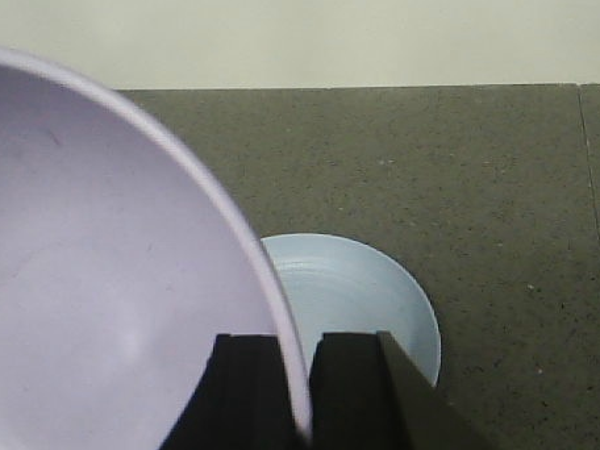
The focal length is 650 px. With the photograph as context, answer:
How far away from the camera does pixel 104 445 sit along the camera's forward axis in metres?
0.166

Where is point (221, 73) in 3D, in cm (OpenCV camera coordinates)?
(-9.6, -18.7, 79.8)

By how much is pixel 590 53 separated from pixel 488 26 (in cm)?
10.8

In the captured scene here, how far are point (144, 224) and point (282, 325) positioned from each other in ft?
0.196

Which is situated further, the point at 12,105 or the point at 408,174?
the point at 408,174

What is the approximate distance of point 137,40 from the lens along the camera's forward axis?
79.4cm

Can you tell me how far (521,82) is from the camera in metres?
0.715

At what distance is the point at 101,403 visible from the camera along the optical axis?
0.549ft

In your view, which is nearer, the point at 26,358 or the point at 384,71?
the point at 26,358

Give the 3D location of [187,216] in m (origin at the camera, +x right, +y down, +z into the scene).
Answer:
(-0.025, -0.002, 0.144)

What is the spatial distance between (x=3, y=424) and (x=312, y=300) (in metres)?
0.346

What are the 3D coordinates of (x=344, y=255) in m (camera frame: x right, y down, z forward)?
(0.035, 0.025, 0.516)

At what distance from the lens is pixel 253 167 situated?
67.6cm

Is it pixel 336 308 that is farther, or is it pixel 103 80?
pixel 103 80

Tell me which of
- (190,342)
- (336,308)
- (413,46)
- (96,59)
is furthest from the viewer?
(96,59)

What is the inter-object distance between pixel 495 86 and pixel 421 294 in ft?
1.127

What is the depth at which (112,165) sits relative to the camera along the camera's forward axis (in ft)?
0.469

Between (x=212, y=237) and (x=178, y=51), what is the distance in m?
0.696

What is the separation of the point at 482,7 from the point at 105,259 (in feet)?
1.990

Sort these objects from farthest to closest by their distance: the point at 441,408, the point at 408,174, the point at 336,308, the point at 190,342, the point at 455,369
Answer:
the point at 408,174
the point at 336,308
the point at 455,369
the point at 190,342
the point at 441,408

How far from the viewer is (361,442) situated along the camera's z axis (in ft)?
0.291

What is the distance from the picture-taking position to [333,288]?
19.75 inches

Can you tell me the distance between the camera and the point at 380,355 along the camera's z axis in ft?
0.357
